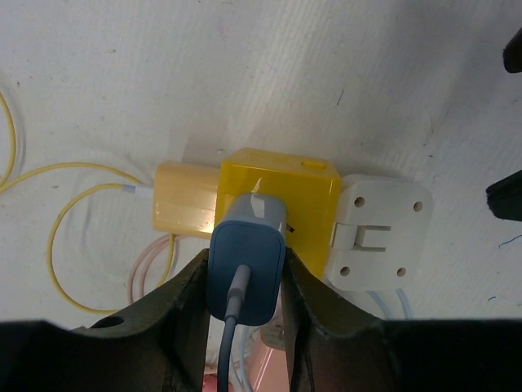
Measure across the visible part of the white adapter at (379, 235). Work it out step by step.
Actual size ≈ 6.4 cm
Edges: (368, 289), (391, 178)
Size in the image = √((391 − 368)² + (289 − 178)²) = 113 px
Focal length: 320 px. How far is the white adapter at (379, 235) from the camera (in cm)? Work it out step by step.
Depth = focal length × actual size / size in the image = 320 × 6.4 / 113 = 18.1 cm
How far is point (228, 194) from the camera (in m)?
0.153
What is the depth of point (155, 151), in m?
0.214
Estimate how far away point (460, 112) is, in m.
0.185
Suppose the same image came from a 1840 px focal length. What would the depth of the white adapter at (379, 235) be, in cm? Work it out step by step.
Depth = focal length × actual size / size in the image = 1840 × 6.4 / 113 = 104.2 cm
